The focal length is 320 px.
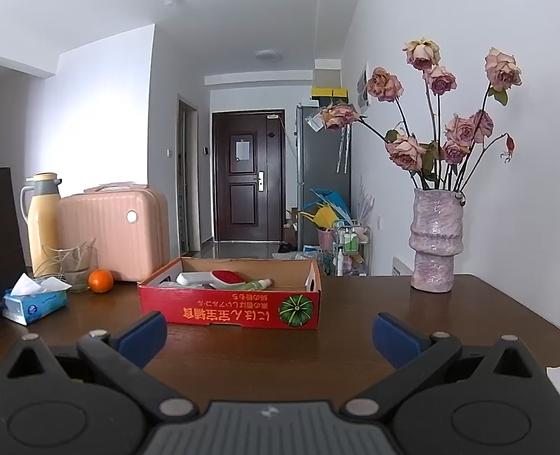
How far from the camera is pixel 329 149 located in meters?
3.177

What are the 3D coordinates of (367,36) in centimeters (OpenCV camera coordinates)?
(66.2, -144.3, 201.0)

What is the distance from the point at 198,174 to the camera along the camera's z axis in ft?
14.324

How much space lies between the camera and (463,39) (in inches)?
29.46

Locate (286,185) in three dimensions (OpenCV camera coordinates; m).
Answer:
(0.101, -0.659, 4.971)

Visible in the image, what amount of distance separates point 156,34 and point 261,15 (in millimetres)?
1098

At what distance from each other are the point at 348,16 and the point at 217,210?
356.0 centimetres

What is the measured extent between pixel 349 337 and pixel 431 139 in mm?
991

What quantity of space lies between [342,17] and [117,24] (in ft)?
7.321

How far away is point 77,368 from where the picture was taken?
6.9 cm

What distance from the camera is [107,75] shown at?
105.74 inches

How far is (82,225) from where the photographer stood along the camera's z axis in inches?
27.74

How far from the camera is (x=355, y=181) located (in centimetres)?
293.5

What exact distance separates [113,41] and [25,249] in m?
2.673

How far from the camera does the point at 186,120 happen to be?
4149 mm

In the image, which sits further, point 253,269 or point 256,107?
point 256,107

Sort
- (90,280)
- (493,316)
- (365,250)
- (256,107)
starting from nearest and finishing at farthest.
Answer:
(493,316) → (90,280) → (365,250) → (256,107)

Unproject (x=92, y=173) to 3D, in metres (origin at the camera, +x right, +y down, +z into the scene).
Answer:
(-1.932, -0.580, 2.836)

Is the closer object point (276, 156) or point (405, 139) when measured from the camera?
point (405, 139)

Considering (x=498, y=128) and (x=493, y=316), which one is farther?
(x=498, y=128)

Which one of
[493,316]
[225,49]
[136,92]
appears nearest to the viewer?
[493,316]

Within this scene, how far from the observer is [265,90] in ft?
15.475

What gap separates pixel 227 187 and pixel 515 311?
476.3 cm
